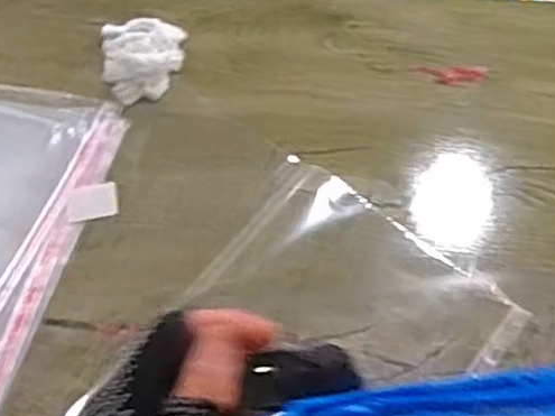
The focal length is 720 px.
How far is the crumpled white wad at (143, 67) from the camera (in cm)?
65.3
